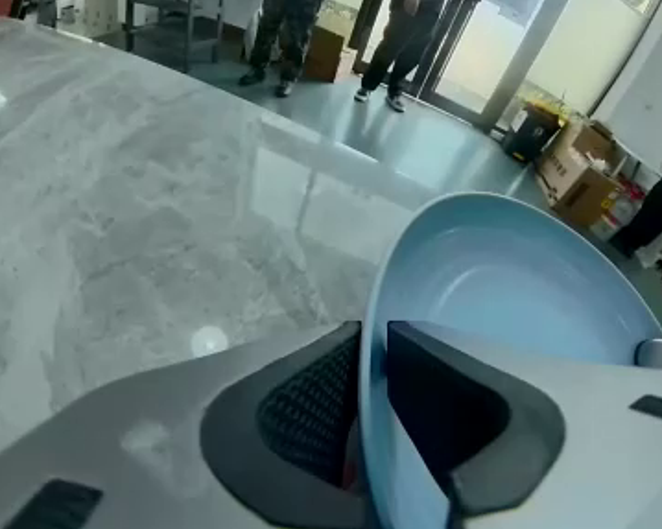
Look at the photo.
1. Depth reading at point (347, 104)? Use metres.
I'd estimate 1.9 m.
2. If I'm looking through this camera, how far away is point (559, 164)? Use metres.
Its depth is about 1.8 m.
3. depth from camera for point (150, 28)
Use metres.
I'd estimate 1.5 m.
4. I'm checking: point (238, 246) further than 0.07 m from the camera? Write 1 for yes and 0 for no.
1
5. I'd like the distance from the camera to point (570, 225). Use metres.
Point (570, 225) sits about 1.7 m away.
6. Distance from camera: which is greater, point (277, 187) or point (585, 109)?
My answer is point (585, 109).
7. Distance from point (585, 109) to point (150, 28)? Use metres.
About 4.1 m, straight-line.
